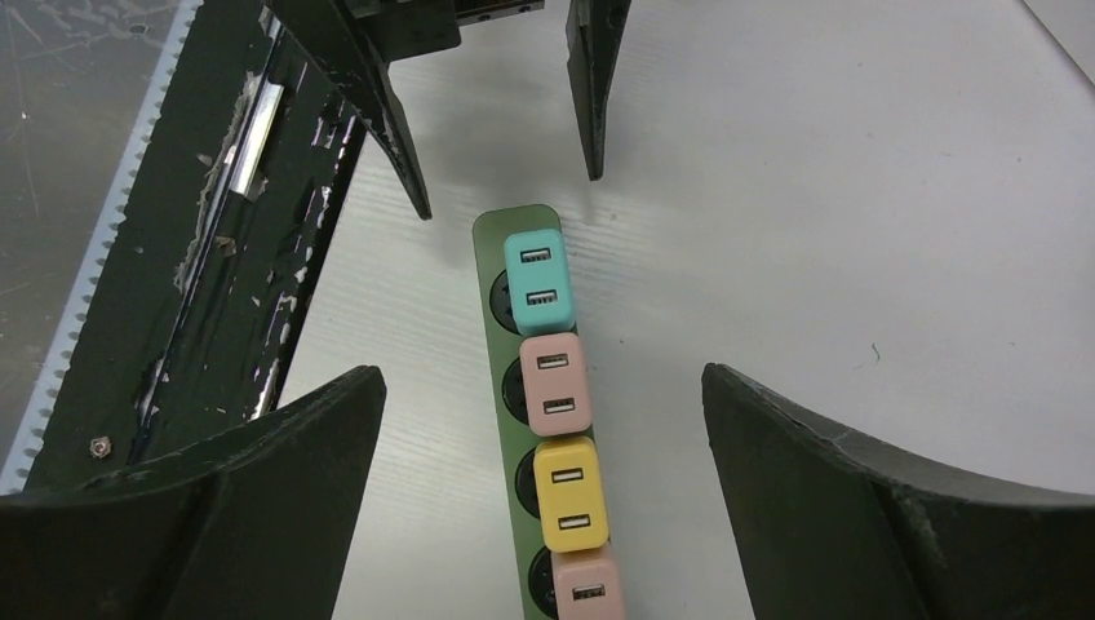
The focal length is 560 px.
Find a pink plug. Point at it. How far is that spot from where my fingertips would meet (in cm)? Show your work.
Where the fingertips would meet: pixel (538, 374), depth ≈ 15.0 cm
Pink plug: pixel (553, 381), depth ≈ 22.5 cm
Ahead = object depth - fingertip depth = 22.5 - 15.0 = 7.5 cm
Right of the fingertips ≈ 0.5 cm
Down from the fingertips ≈ 1.1 cm
Total distance = sqrt(ahead^2 + right^2 + down^2) = sqrt(7.5^2 + 0.5^2 + 1.1^2) = 7.6 cm
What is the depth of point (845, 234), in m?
0.308
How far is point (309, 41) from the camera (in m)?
0.202
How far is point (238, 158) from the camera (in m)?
0.323
